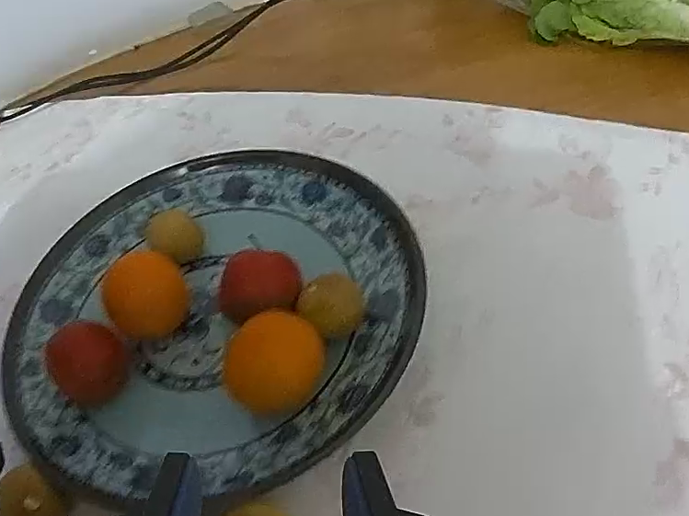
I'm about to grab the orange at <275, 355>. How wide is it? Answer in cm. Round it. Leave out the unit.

3

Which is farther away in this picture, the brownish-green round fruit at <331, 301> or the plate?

plate

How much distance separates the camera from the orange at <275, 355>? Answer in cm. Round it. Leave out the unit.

18

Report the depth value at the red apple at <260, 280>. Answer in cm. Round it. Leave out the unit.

20

